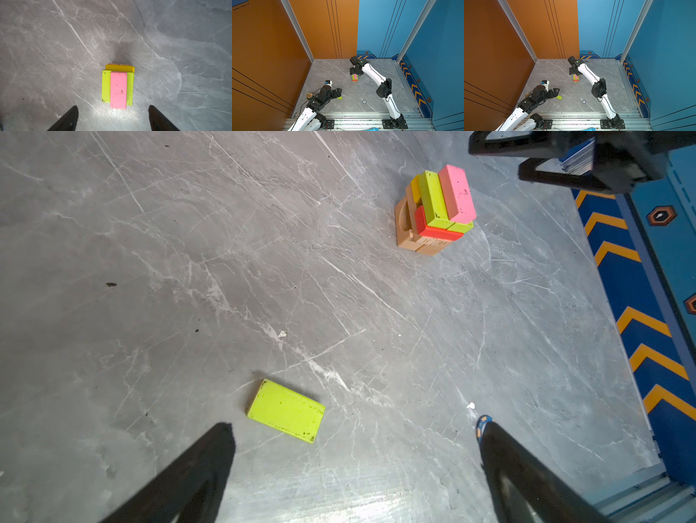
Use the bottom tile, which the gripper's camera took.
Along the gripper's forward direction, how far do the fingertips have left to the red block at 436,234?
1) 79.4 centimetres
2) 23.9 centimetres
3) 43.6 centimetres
2
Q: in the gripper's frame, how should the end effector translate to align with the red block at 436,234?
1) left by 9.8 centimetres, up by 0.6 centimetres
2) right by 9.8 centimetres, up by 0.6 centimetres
2
